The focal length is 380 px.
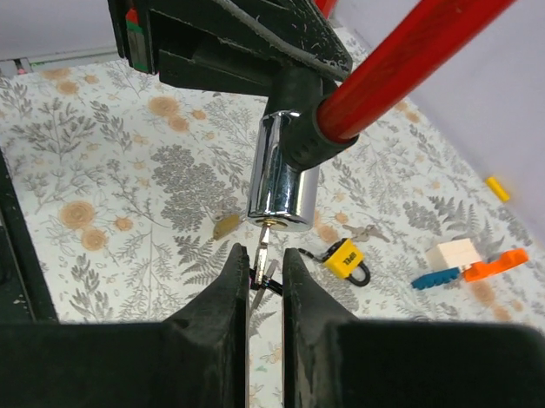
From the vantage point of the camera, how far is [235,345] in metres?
0.08

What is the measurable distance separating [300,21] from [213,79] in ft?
0.15

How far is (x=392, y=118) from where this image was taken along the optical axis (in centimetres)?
72.0

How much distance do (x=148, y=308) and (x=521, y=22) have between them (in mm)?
673

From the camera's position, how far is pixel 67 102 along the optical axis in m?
0.54

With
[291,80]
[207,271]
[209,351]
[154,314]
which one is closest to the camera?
[209,351]

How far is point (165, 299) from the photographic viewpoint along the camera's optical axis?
0.43 meters

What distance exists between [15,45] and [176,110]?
289mm

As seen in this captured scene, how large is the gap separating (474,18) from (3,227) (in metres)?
0.51

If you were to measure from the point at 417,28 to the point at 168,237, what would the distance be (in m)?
0.44

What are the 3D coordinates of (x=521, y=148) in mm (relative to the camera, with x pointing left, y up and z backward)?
(-422, 95, -634)

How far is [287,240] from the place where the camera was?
0.52 metres

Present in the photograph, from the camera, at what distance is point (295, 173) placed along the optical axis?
12.5cm

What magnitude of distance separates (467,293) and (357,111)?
55.4cm

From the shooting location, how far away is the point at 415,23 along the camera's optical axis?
0.07 meters

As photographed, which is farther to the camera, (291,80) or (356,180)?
(356,180)

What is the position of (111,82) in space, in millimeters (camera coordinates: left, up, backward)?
(252, 191, -585)

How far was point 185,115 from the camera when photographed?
0.59 m

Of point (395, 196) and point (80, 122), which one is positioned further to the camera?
point (395, 196)

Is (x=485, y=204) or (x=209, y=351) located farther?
(x=485, y=204)

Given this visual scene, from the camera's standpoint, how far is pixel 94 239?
449 millimetres

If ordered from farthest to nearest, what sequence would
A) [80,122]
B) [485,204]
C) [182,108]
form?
1. [485,204]
2. [182,108]
3. [80,122]

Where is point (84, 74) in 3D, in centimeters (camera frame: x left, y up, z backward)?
(29.1, 20.2, -57.9)
